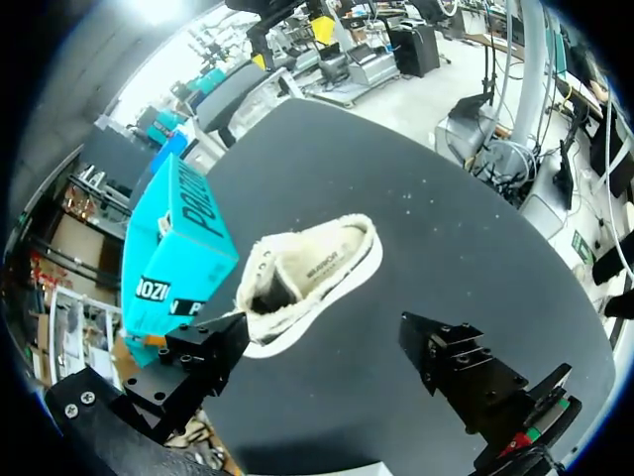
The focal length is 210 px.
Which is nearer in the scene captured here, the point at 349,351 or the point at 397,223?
the point at 349,351

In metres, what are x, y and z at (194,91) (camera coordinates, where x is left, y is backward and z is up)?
(2.980, -3.195, 3.525)

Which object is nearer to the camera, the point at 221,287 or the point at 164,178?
the point at 221,287

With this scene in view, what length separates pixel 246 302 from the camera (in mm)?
241

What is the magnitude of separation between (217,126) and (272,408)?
49.85 inches

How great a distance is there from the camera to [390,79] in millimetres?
1513

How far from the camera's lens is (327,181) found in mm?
358

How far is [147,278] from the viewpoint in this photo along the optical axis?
0.254 meters

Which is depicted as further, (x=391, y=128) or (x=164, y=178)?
(x=391, y=128)

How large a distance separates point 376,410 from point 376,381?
4.3 centimetres

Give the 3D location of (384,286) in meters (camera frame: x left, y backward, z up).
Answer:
(-0.079, -0.257, -0.054)

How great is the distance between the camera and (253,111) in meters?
2.457

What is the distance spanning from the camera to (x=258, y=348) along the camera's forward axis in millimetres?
262

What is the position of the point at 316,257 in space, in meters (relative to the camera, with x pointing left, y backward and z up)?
(0.009, -0.277, -0.018)

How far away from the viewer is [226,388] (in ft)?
0.965

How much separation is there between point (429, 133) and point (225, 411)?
1.668 meters

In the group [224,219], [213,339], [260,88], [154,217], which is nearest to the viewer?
[213,339]

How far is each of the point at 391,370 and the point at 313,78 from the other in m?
2.996

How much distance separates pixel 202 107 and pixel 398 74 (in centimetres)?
187.6

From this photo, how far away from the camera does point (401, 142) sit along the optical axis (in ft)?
1.069

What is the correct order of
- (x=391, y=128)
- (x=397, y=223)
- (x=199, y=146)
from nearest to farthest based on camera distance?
(x=397, y=223) < (x=199, y=146) < (x=391, y=128)

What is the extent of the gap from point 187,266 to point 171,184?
6.91 inches

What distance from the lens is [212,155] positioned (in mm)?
1102
